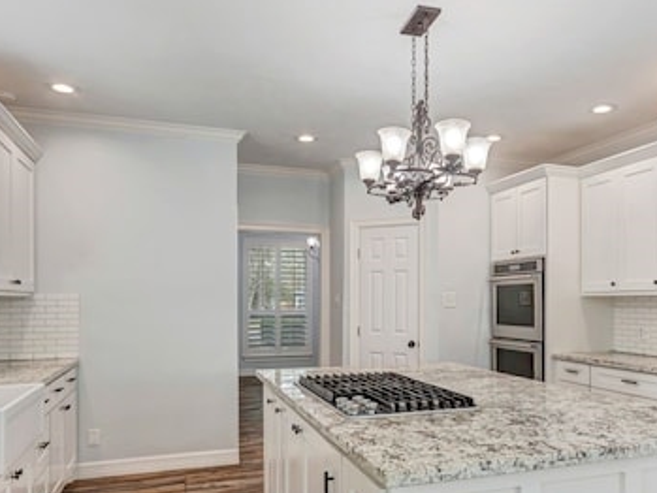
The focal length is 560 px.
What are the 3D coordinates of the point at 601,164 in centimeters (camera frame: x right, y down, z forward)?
(208, -61, 415)

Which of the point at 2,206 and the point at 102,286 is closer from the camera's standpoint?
the point at 2,206

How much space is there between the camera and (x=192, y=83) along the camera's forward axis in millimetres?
3566

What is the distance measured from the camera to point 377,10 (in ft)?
8.67

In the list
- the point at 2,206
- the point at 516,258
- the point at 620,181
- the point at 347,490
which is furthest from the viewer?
the point at 516,258

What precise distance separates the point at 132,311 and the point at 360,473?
3.17m

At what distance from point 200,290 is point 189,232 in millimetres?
463

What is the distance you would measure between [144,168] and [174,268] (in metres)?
0.79

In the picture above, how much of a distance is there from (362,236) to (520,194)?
1448mm

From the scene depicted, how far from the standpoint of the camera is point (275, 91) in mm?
3672

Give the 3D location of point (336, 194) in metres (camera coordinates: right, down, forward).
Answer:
(0.09, -0.49, 5.53)

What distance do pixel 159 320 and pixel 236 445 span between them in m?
1.16

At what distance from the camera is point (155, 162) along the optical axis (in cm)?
442

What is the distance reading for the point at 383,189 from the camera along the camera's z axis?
110 inches

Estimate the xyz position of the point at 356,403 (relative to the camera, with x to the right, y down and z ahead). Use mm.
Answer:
(104, 565, 1945)

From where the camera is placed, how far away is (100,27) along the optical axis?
9.48 ft

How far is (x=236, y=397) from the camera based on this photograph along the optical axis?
14.5 feet

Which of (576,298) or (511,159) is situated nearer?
(576,298)

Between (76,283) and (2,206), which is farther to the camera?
(76,283)

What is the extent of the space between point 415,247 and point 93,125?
2.79 metres

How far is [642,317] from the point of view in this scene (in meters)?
4.08

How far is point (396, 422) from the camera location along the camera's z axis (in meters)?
1.77

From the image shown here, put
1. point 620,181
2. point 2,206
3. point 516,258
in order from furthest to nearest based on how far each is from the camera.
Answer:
point 516,258, point 620,181, point 2,206
